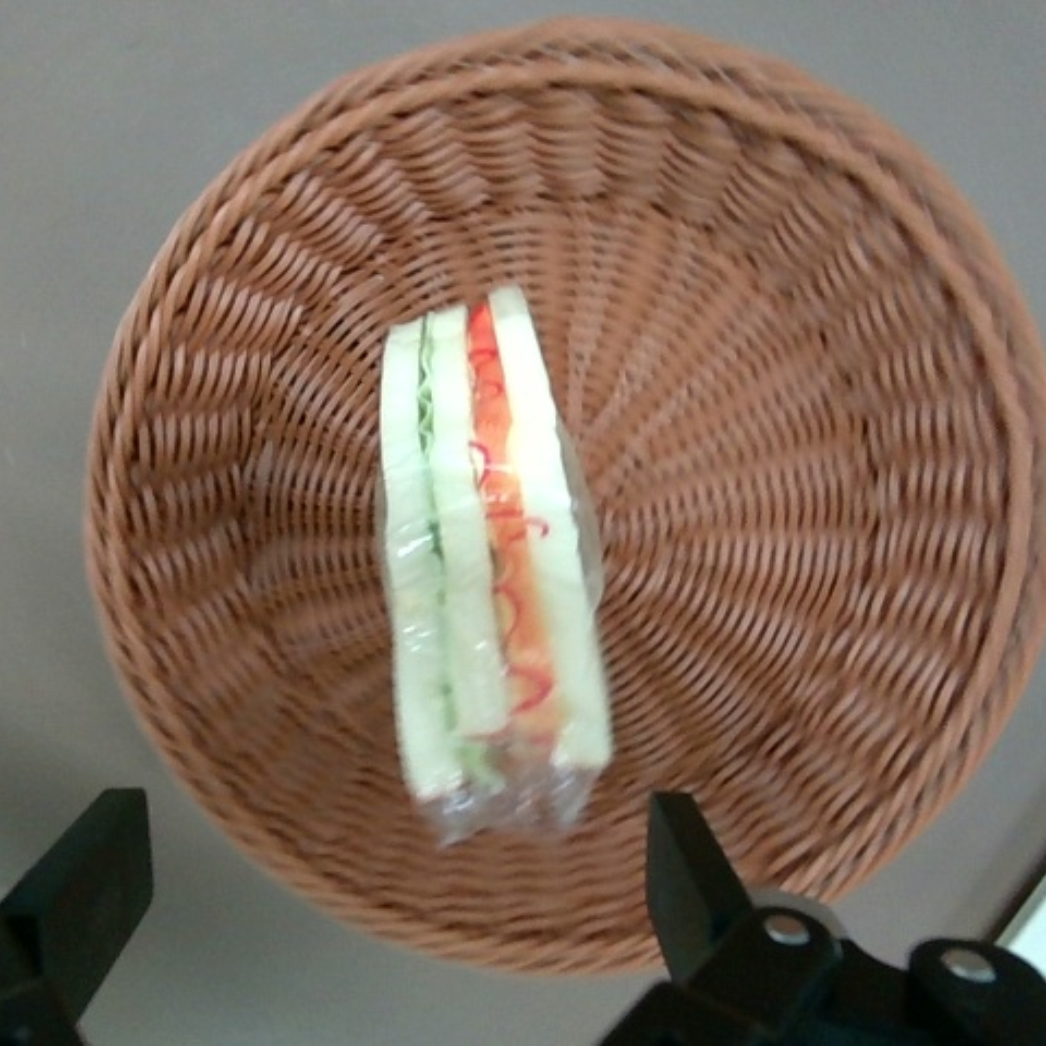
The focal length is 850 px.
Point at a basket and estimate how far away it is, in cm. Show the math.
Pixel: (811, 325)
Edges: (113, 662), (1032, 326)
Size in the image = √((1032 - 113)² + (662 - 326)²) = 978 px
Physical size ≈ 29.0 cm
Depth = focal length · physical size / size in the image = 850 · 29.0 / 978 = 25.2 cm
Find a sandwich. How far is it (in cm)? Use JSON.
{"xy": [493, 558], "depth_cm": 20.8}
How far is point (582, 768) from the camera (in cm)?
19.2
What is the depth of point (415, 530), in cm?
21.7
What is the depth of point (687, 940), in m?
0.120
